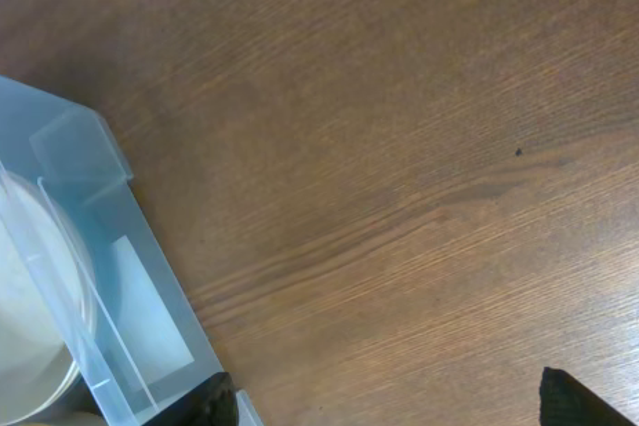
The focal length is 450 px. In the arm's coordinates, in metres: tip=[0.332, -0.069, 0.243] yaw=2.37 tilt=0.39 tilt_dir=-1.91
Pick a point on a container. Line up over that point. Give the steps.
Container: pixel (33, 138)
Going straight down, the gripper lands at: (435, 254)
Error right in the image ~ -0.264 m
Error up in the image ~ 0.082 m
Image right, in the arm's axes = (cos(yaw), sin(yaw)) = (cos(2.37), sin(2.37)) = (-0.717, 0.697)
Image up, in the arm's axes = (-sin(yaw), cos(yaw)) = (-0.697, -0.717)
Move = error right * image right + error up * image up = -0.264 * (-0.717, 0.697) + 0.082 * (-0.697, -0.717) = (0.132, -0.243) m
Goal = tip + move = (0.332, -0.069) + (0.132, -0.243) = (0.464, -0.312) m
Distance to move = sqrt(0.132**2 + (-0.243)**2) = 0.277 m
Lined up before the move (within 0.02 m)? 0.277 >= 0.02, so no
